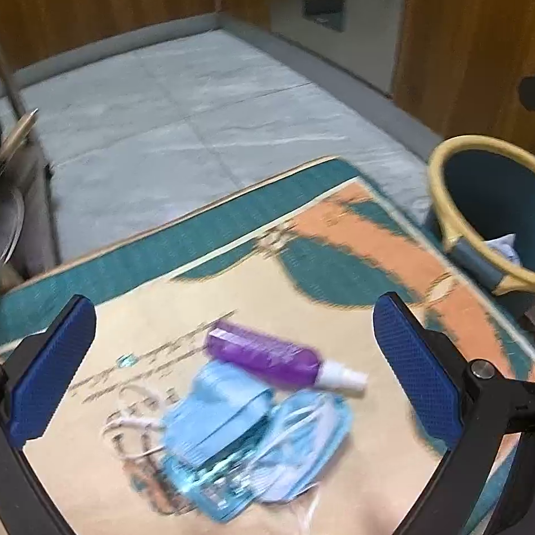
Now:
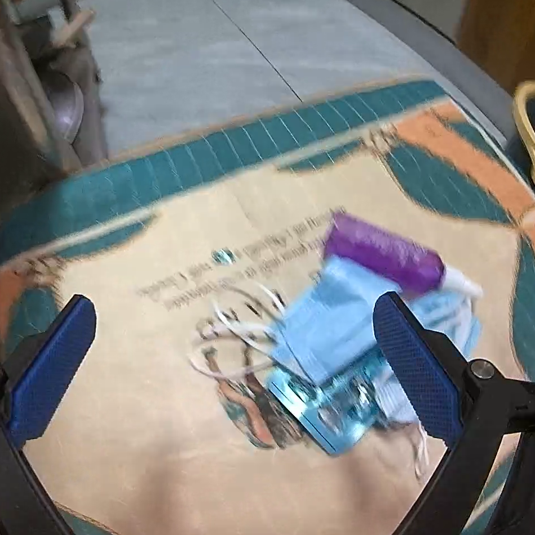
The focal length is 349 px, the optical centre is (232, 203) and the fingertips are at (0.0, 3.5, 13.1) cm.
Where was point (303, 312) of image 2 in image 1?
[183, 408]
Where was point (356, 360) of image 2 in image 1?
[234, 447]
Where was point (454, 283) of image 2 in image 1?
[331, 376]
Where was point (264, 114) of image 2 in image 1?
[166, 225]
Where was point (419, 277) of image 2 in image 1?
[292, 374]
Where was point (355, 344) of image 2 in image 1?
[228, 436]
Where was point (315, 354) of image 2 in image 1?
[194, 444]
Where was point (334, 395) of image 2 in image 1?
[215, 475]
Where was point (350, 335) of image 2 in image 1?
[219, 429]
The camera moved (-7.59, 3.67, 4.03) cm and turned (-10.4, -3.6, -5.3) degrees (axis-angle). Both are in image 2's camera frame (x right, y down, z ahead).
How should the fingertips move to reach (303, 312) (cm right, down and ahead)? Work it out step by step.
Match in image 1: (183, 408)
Lens distortion: too large to triangulate
Depth by eye: about 20.6 cm
Right of the camera: about 4.4 cm
Down from the camera: about 6.7 cm
Offset = (right, down, depth) - fingertips = (4.4, 6.7, 20.6) - (0.0, 3.5, 13.1) = (4.4, 3.2, 7.5) cm
Between the fingers? no
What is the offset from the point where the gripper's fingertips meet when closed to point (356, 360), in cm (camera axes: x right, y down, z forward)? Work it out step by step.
Match in image 1: (234, 447)
Lens distortion: too large to triangulate
Depth by eye: about 18.6 cm
Right of the camera: about 7.5 cm
Down from the camera: about 9.5 cm
Offset = (right, down, depth) - fingertips = (7.5, 9.5, 18.6) - (0.0, 3.5, 13.1) = (7.5, 6.0, 5.5) cm
Between the fingers? no
